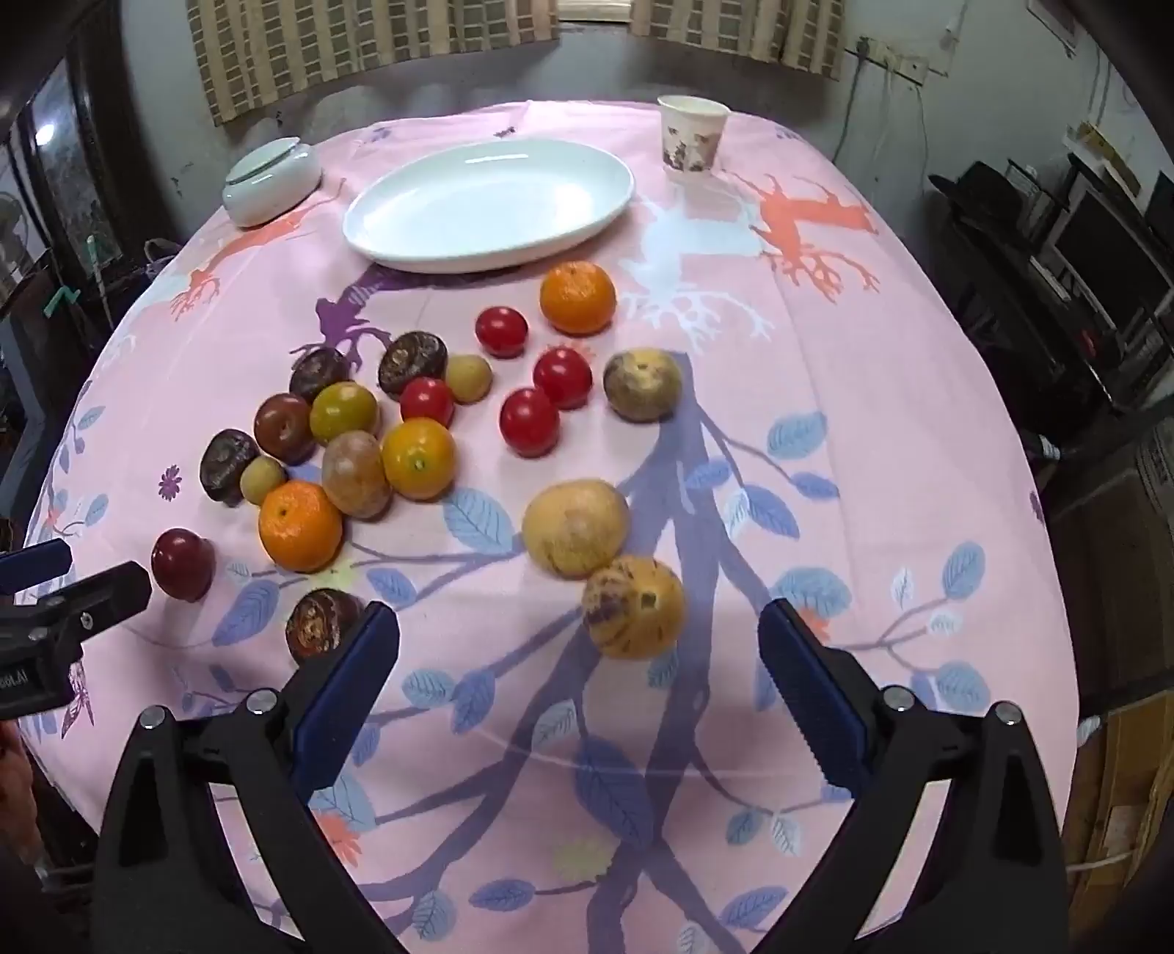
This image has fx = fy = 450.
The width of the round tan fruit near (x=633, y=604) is 4.0 cm.
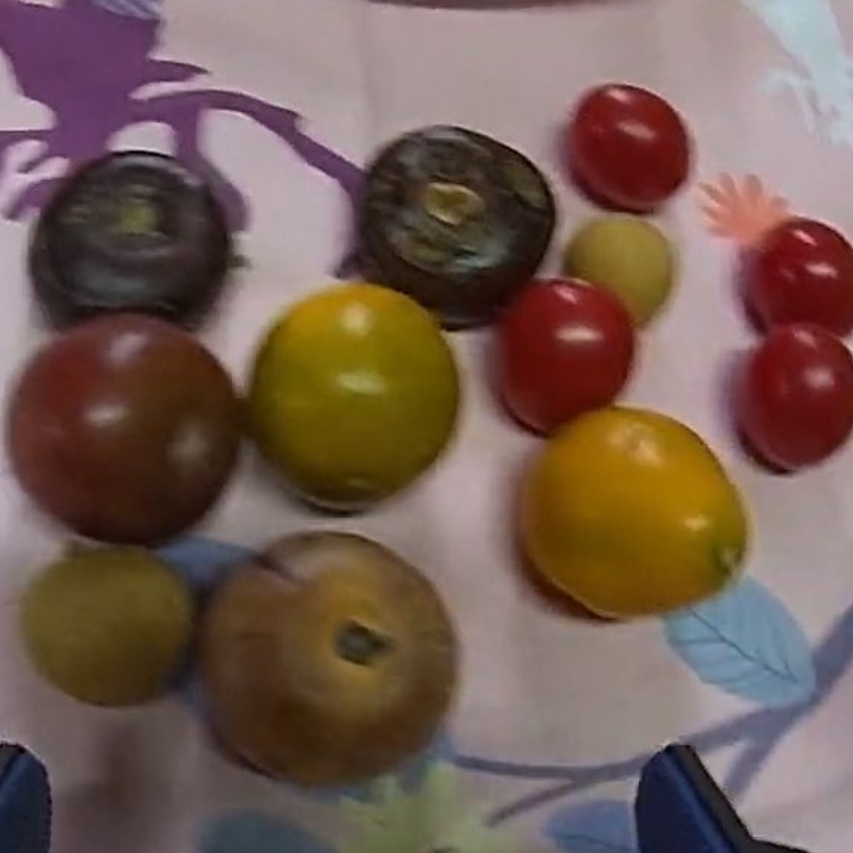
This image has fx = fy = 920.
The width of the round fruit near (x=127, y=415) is 3.8 cm.
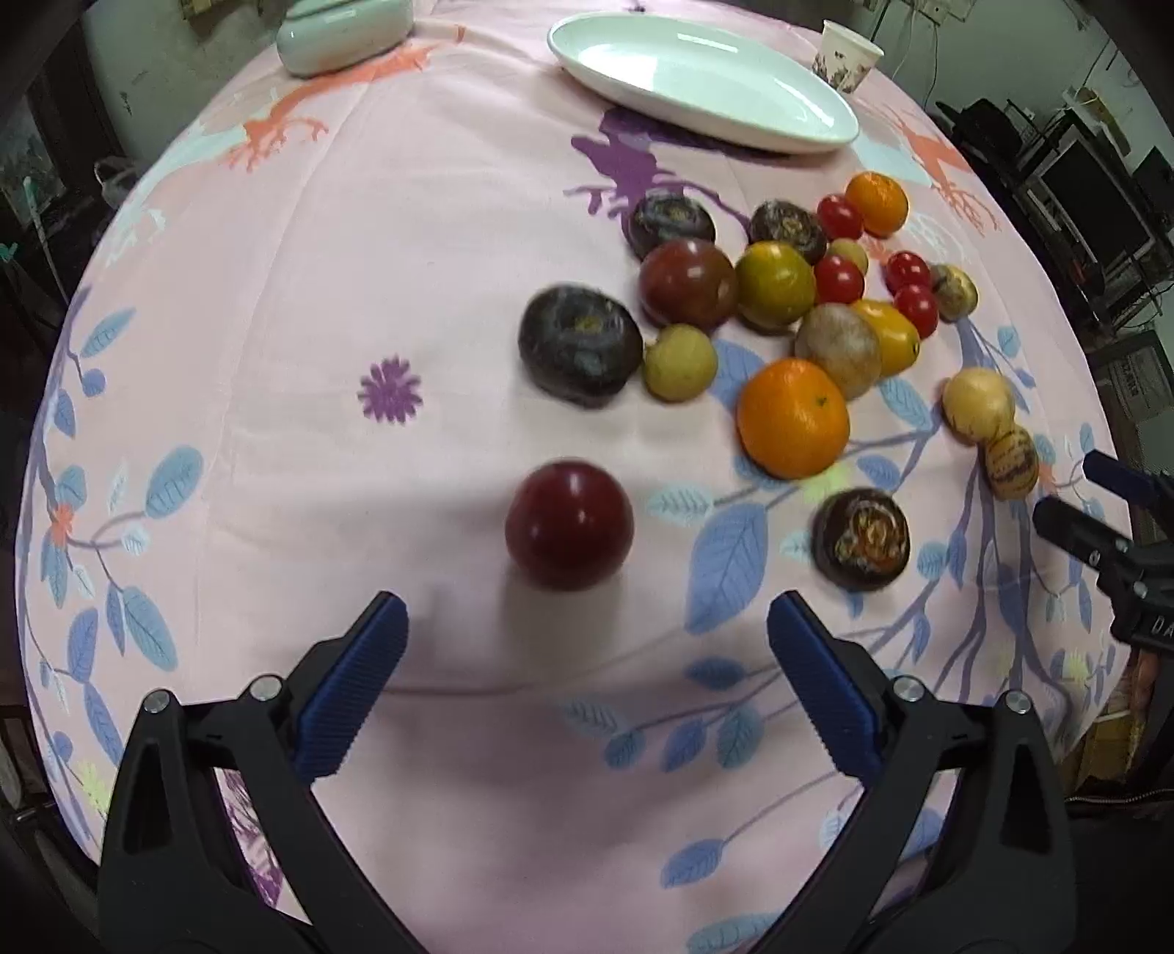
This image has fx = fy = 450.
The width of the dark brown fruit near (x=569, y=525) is 3.7 cm.
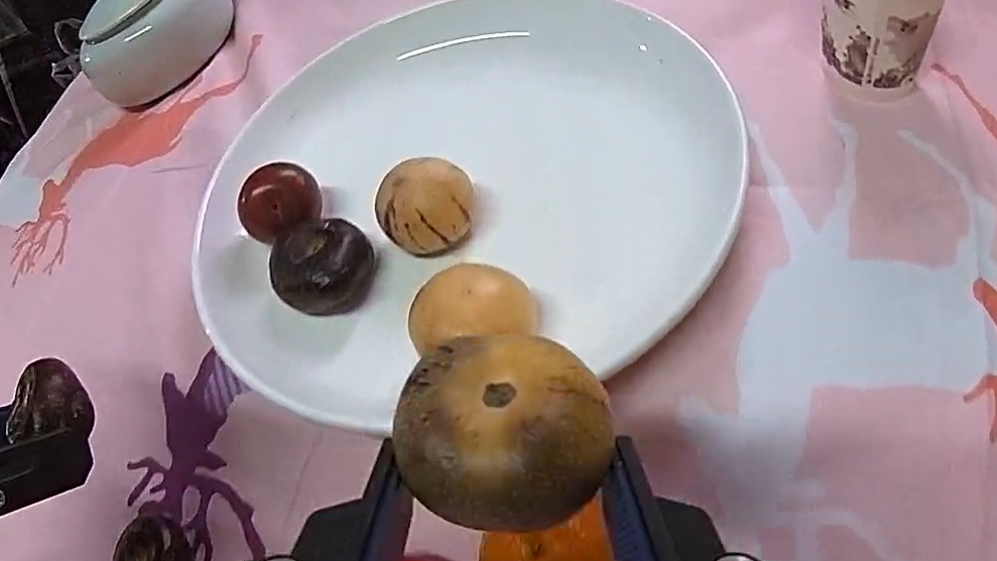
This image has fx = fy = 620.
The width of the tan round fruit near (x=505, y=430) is 4.0 cm.
